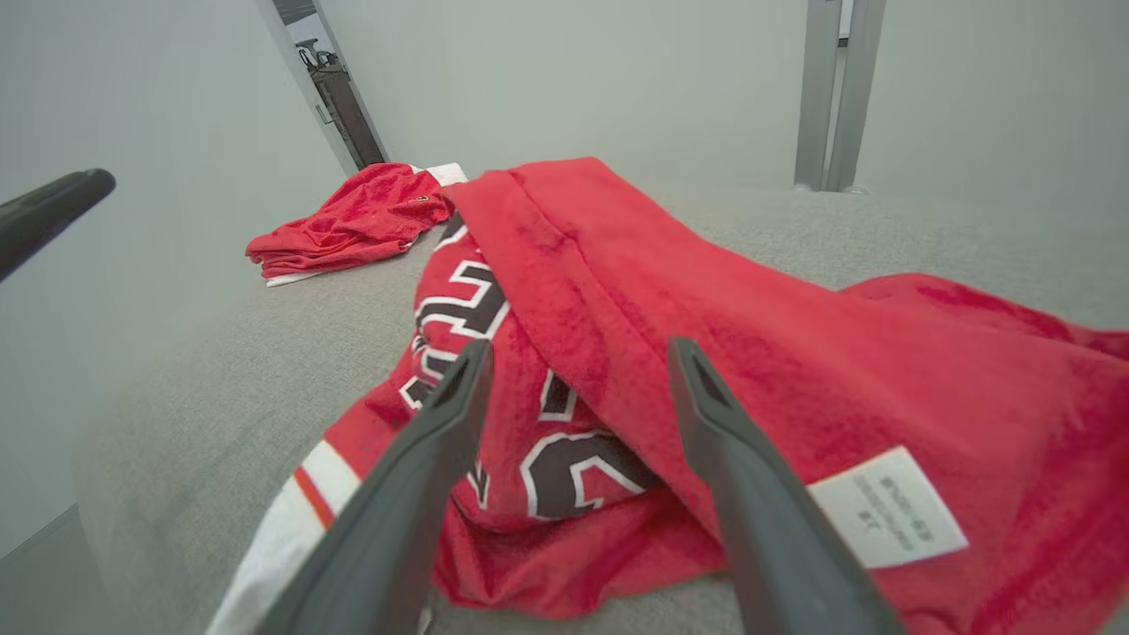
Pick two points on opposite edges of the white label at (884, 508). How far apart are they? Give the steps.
Actual size ≈ 2.4 cm
Edge pixels: (856, 467), (919, 559)
Size in the image = sqrt((919 - 856)^2 + (559 - 467)^2) = 112 px
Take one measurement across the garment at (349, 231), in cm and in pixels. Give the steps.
Actual size ≈ 24.2 cm
Edge pixels: (267, 285), (455, 164)
Size in the image = sqrt((455 - 267)^2 + (285 - 164)^2) = 224 px
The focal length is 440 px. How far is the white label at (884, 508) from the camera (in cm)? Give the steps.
Depth = focal length * actual size / size in the image = 440 * 2.4 / 112 = 9.4 cm
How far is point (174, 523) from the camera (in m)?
0.242
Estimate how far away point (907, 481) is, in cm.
9.7
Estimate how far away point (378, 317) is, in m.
0.329
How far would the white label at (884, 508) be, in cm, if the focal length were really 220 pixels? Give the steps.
Depth = focal length * actual size / size in the image = 220 * 2.4 / 112 = 4.7 cm
